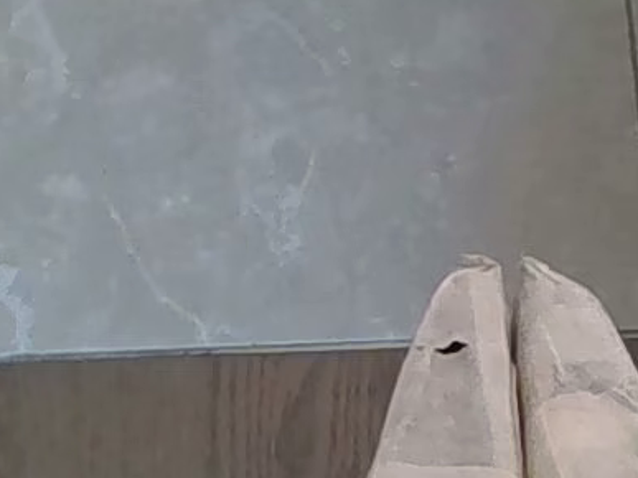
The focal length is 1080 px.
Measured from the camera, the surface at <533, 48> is 0.794 meters away.
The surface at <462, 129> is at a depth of 0.771 meters.
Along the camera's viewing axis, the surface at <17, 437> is 0.707 meters out.
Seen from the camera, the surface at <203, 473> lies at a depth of 0.687 meters.
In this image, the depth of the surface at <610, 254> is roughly 0.722 meters.
